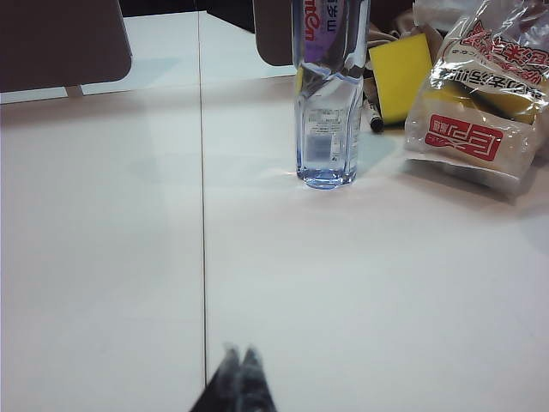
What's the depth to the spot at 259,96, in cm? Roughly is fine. 60 cm
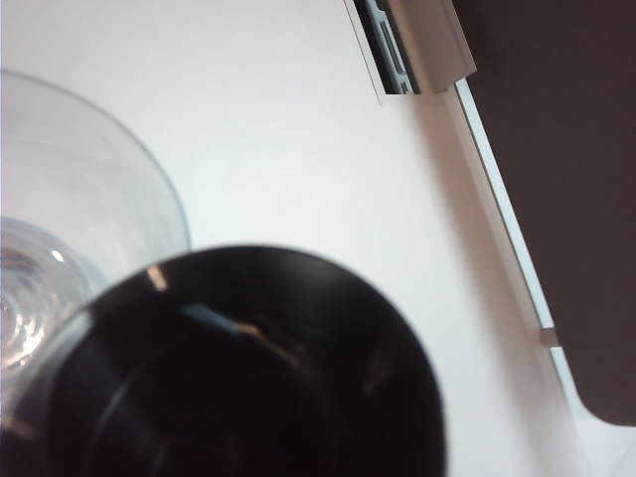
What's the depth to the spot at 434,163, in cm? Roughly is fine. 50 cm
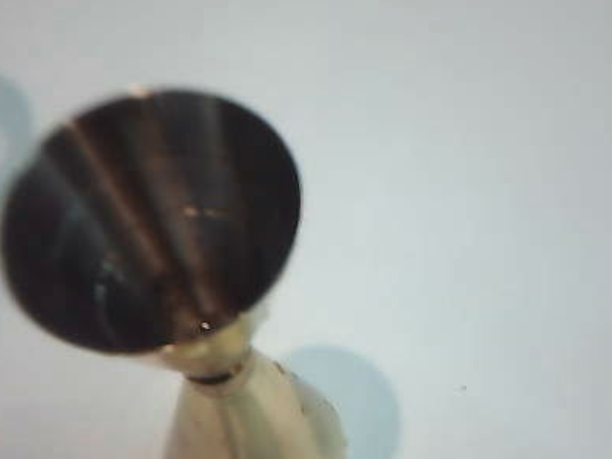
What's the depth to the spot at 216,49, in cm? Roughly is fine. 29 cm
